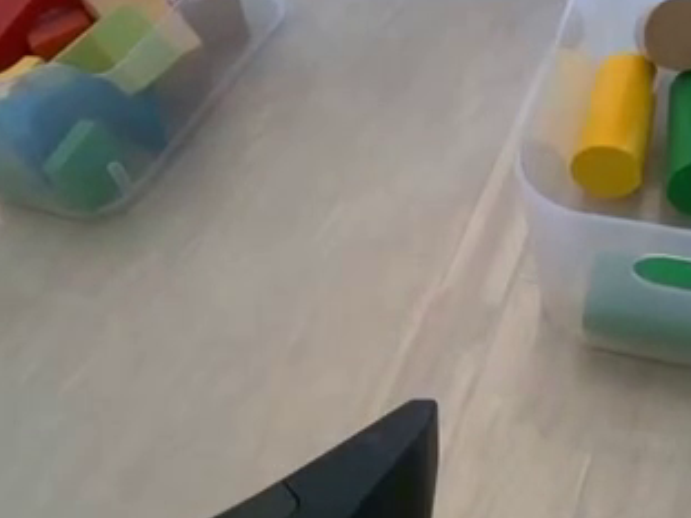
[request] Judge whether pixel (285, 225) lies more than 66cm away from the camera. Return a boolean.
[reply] False
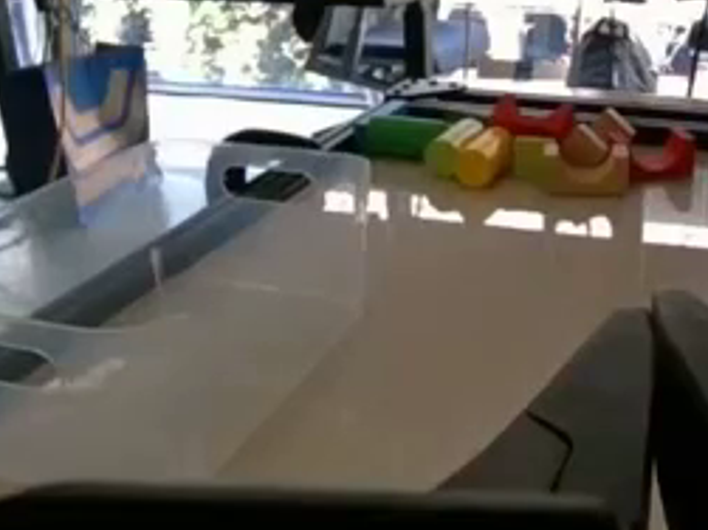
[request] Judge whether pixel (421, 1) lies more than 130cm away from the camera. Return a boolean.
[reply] True
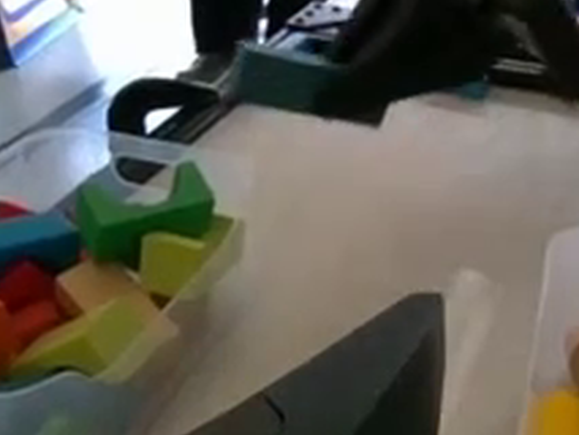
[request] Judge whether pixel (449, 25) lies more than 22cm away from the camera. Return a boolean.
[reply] True
